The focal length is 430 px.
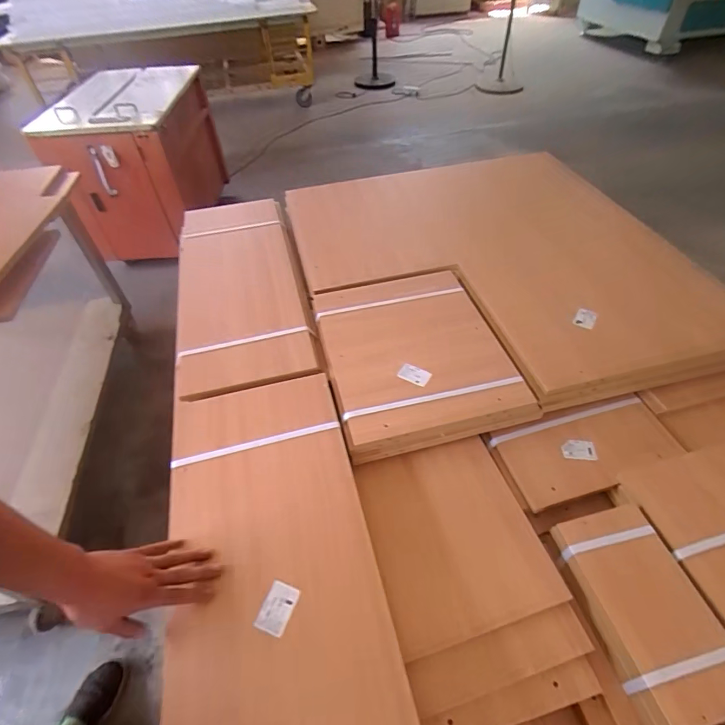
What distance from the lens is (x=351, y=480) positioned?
2.402ft

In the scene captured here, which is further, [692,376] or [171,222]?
[171,222]

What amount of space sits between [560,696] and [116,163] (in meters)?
2.45

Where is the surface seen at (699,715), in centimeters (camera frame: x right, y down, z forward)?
(41.7, 43.6, 52.5)

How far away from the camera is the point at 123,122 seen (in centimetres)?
192.0

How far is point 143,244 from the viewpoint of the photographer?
90.79 inches

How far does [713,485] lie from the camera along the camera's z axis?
720mm

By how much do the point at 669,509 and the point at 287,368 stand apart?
0.73 meters

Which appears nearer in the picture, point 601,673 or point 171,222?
point 601,673

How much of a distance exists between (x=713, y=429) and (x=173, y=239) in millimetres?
2368

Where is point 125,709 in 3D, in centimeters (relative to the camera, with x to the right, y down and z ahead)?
(-56.1, 81.9, 100.5)

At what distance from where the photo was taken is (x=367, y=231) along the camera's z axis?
4.894 ft

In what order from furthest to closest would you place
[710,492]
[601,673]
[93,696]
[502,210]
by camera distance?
[502,210] > [93,696] > [710,492] > [601,673]

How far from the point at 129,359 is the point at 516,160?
5.684 ft

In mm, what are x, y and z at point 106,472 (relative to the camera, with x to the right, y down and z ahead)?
(-927, 399, 1542)

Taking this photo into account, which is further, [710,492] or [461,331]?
[461,331]

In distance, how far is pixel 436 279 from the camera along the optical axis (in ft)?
3.48

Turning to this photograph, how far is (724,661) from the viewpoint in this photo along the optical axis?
56.0cm

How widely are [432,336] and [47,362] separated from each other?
146.9 centimetres

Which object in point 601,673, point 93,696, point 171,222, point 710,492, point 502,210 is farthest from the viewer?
point 171,222

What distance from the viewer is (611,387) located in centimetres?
84.7

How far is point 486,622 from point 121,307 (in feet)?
6.07

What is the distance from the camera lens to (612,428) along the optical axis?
82.1 centimetres
